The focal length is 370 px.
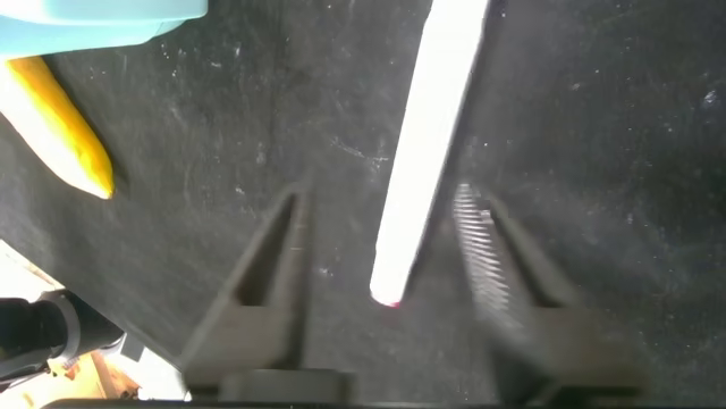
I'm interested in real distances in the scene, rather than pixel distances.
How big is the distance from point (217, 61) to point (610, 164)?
168 mm

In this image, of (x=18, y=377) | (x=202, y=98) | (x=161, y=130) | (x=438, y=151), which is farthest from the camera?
(x=18, y=377)

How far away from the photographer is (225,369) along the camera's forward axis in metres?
0.066

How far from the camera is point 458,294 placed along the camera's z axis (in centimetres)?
16.6

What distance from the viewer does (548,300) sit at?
8.3 cm

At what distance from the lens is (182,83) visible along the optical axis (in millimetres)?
192

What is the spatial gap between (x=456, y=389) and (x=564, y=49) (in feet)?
0.550

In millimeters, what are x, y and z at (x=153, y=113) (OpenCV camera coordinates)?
(-122, -56, 215)

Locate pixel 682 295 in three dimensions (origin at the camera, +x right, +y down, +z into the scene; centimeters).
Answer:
(10.7, 2.9, 12.2)

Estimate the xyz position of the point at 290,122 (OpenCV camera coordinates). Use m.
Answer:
(-0.032, -0.039, 0.168)

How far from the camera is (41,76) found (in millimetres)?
234

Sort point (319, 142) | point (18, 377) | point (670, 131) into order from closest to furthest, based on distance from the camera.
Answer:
point (670, 131)
point (319, 142)
point (18, 377)

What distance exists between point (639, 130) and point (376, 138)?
8.8 centimetres

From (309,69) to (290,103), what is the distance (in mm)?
19

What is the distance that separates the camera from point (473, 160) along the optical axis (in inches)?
5.33

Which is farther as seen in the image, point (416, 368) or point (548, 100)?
point (416, 368)

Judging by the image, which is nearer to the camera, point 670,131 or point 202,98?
point 670,131

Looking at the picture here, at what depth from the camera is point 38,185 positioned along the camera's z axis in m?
0.340

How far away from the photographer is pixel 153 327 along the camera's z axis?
363 mm

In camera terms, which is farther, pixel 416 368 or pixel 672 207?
pixel 416 368

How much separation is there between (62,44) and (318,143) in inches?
3.89

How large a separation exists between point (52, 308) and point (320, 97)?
440mm

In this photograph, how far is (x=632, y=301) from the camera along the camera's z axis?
0.130 metres
